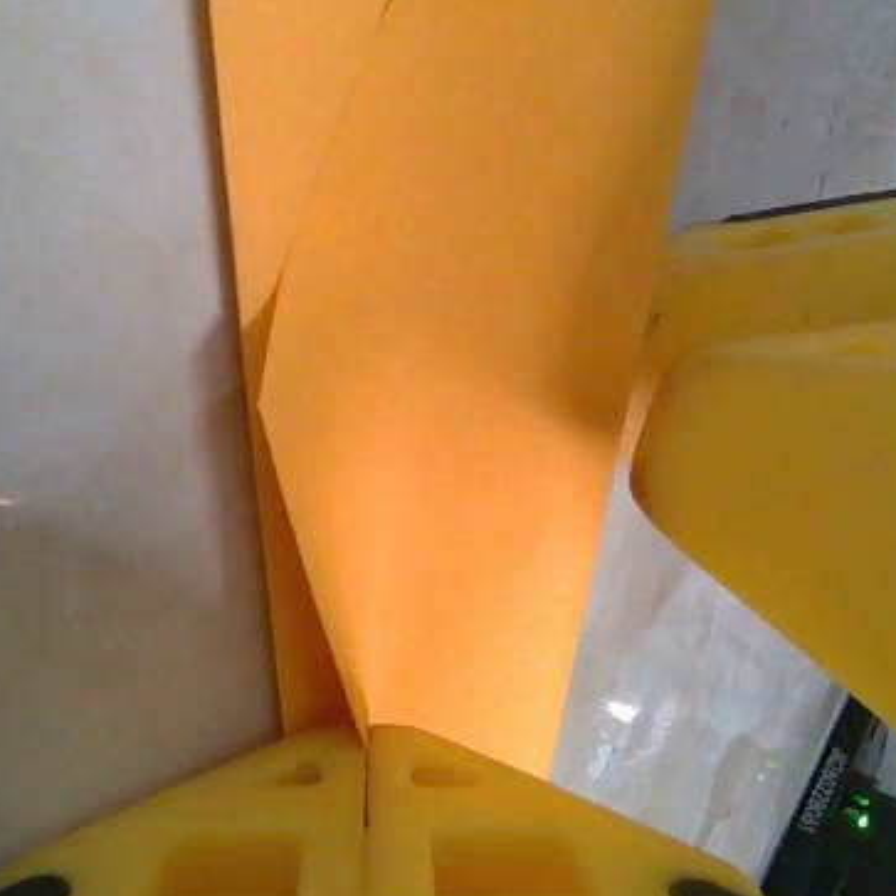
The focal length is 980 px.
What's the planar correction from the current tool axis to the paper located at x=450, y=314 in centimetres? Use signs: + is left and up.
[-0.7, +4.2]
Tell me whether the jaws would still fall short of the paper located at x=450, y=314 once pushed 3 cm along their axis. Answer yes or no.
no
